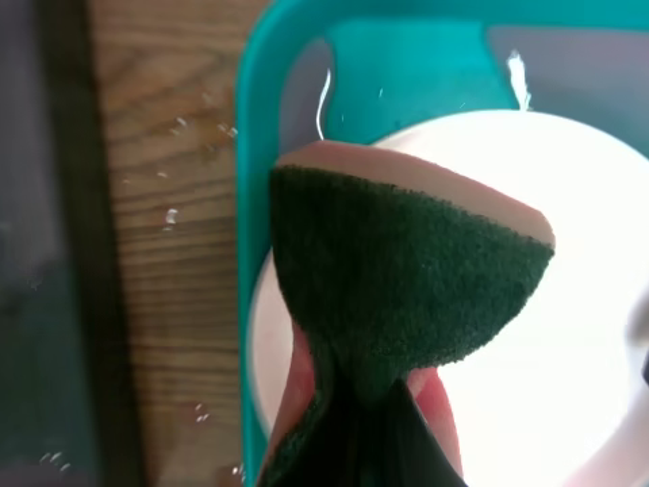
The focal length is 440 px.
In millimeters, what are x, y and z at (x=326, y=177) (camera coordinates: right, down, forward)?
(1, -12, 83)

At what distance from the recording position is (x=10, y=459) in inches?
8.54

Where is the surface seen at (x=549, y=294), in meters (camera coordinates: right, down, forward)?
(0.099, 0.022, 0.183)

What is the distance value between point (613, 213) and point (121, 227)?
208mm

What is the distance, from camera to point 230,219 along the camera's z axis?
19.0 centimetres

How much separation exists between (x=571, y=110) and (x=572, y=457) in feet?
0.535

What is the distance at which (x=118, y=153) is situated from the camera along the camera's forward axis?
0.188 metres

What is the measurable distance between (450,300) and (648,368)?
149 millimetres

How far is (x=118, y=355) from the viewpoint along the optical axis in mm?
201

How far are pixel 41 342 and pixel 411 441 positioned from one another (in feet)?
0.641

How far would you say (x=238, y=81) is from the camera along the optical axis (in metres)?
0.178

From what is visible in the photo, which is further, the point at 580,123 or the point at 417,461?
the point at 580,123

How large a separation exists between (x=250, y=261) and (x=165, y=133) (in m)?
0.062

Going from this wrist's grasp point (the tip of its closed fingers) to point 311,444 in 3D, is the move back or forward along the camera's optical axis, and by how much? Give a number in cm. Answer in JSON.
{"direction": "back", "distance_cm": 2.8}

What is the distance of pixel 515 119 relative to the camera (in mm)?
160

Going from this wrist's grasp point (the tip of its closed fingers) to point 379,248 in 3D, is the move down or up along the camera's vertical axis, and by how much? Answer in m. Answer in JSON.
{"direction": "up", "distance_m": 0.033}

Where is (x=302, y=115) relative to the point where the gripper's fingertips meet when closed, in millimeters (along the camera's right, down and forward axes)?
(-18, -85, 82)

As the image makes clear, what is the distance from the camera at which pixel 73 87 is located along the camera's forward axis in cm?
18.2

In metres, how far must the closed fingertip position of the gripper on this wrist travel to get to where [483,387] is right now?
0.123

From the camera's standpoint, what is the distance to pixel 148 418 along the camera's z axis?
0.691 ft

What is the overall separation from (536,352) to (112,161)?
0.200 metres

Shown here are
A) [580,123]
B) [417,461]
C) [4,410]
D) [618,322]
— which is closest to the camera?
[417,461]

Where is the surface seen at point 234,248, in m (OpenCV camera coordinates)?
(-0.038, 0.002, 0.192)

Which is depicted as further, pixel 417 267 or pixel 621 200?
pixel 621 200

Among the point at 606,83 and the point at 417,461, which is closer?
the point at 417,461

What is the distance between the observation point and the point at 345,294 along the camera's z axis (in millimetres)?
84

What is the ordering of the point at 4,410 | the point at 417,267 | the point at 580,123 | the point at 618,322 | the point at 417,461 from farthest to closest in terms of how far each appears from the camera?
the point at 4,410
the point at 618,322
the point at 580,123
the point at 417,267
the point at 417,461
